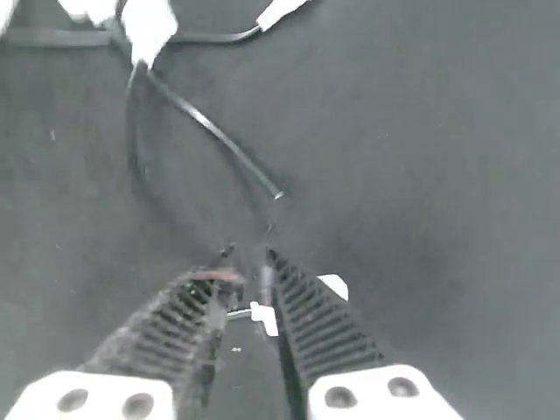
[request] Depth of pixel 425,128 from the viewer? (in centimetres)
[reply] 27.2 cm.
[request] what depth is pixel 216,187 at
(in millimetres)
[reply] 237 mm.
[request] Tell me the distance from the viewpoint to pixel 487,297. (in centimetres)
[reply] 29.6 cm.
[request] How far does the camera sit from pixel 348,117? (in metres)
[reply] 0.256 m.
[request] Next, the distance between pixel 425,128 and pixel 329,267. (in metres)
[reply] 0.116 m.
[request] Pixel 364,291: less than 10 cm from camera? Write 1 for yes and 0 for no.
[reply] 0
